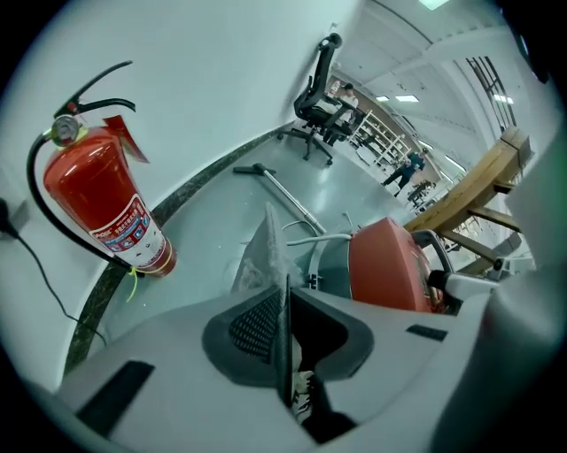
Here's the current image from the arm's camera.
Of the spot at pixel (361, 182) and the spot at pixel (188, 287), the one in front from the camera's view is the spot at pixel (188, 287).
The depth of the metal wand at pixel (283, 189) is 68.6 centimetres.
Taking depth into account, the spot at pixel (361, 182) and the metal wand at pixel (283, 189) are 147.5 centimetres apart.
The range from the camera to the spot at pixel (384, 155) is 447.8 centimetres.
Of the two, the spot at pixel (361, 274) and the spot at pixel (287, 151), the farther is the spot at pixel (287, 151).
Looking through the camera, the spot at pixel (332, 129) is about 105.5 centimetres away.
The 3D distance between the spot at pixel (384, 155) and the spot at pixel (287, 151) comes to 581.2 centimetres.
